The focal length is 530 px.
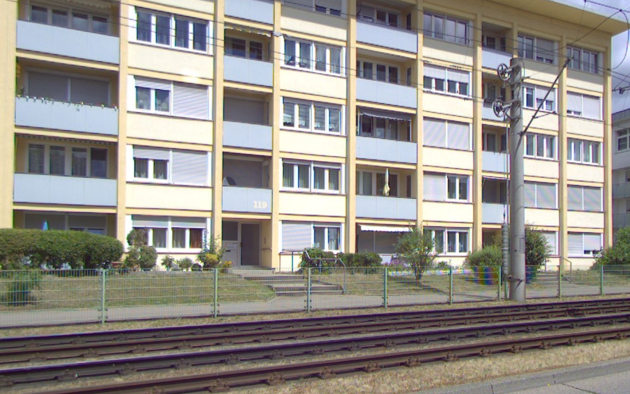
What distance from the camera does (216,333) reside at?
937 centimetres

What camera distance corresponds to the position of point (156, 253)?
21.0 meters

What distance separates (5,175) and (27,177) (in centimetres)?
67

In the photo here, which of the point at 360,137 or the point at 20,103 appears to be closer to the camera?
the point at 20,103

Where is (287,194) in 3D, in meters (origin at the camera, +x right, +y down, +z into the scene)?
(-1.21, -0.12, 23.58)

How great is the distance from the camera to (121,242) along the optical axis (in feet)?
66.5

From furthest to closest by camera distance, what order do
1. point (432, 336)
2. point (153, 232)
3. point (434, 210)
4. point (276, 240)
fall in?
1. point (434, 210)
2. point (276, 240)
3. point (153, 232)
4. point (432, 336)

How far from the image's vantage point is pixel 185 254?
20.2 metres

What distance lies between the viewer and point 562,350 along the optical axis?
813 cm

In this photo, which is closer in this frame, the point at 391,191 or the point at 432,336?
the point at 432,336

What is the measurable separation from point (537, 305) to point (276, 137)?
12.6 m

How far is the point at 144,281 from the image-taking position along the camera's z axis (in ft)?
53.0

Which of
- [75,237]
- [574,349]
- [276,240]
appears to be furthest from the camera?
[276,240]

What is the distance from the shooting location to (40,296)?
13.7 metres

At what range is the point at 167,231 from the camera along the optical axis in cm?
2142

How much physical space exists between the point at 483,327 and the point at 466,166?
1825 cm

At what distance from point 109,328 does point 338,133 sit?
1657 cm

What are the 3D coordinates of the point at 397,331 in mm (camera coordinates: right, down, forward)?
(1497, 2336, 9503)

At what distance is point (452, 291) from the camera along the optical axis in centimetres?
1849

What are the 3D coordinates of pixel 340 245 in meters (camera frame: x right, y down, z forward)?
(1.18, 2.14, 24.55)

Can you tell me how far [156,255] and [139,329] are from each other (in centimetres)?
1119

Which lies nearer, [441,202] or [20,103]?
[20,103]

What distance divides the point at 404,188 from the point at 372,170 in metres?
2.00
